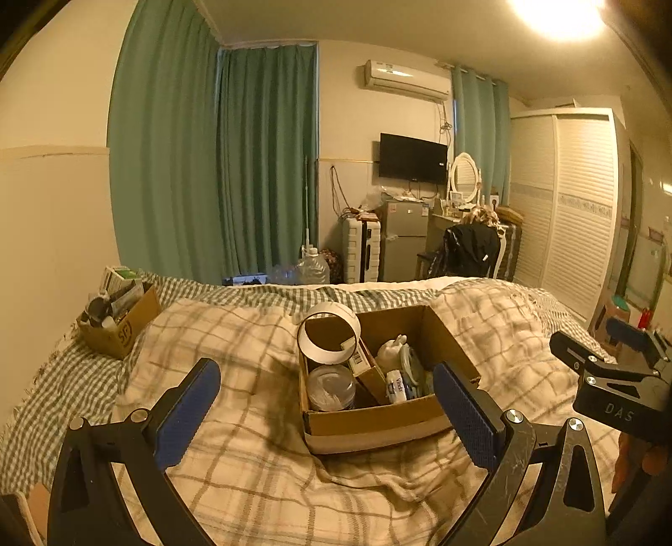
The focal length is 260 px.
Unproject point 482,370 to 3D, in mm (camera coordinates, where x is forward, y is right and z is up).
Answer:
(361, 262, -138)

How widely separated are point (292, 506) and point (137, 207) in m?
1.21

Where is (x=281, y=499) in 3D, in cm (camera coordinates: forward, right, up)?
(17.8, -4.2, -19.6)

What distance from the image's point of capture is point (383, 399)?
1.097 feet

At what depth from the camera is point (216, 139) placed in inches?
75.83

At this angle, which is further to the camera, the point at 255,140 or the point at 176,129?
the point at 255,140

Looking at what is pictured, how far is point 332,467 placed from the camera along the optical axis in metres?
0.26

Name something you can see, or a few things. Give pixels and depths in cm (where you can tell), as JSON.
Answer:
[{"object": "wide tape roll", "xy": [330, 333], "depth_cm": 41.3}, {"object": "white tube", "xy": [396, 385], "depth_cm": 30.5}, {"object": "open cardboard box", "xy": [378, 424], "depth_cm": 25.4}, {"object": "clear jar", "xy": [331, 387]}, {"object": "small carton", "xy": [366, 363], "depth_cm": 31.4}, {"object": "white figurine", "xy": [389, 347], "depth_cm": 39.8}]

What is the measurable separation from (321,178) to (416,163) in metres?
0.93

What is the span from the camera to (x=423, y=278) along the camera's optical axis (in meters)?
1.74

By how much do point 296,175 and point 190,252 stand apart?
1217 mm

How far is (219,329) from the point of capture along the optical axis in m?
0.42

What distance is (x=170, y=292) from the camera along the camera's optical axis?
65.9 centimetres

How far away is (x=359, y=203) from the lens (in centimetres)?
233.6

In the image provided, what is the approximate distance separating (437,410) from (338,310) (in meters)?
0.17

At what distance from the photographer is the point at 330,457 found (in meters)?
0.28

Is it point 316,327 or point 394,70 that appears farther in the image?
point 394,70

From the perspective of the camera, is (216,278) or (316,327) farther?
(216,278)
